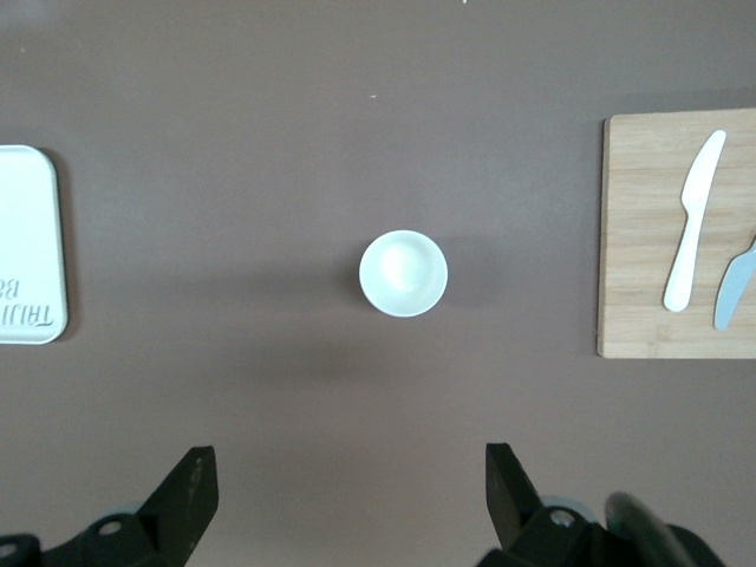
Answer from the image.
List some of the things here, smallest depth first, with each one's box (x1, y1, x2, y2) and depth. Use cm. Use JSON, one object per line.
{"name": "white plastic knife", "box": [663, 130, 726, 312], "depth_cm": 42.7}
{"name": "wooden cutting board", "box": [598, 109, 756, 358], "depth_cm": 43.1}
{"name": "white plastic knife", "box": [715, 240, 756, 331], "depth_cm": 43.5}
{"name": "small white bowl", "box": [359, 230, 448, 318], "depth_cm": 44.0}
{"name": "white tray", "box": [0, 145, 67, 345], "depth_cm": 51.8}

